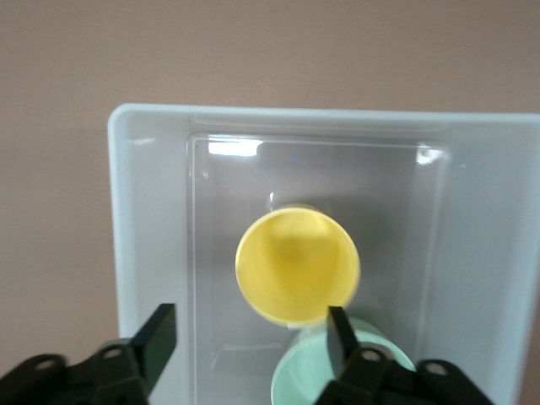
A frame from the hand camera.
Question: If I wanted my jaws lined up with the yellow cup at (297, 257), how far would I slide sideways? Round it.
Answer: Something like 3 centimeters to the right.

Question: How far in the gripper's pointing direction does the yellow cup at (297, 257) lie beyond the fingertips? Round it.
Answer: 12 centimeters more.

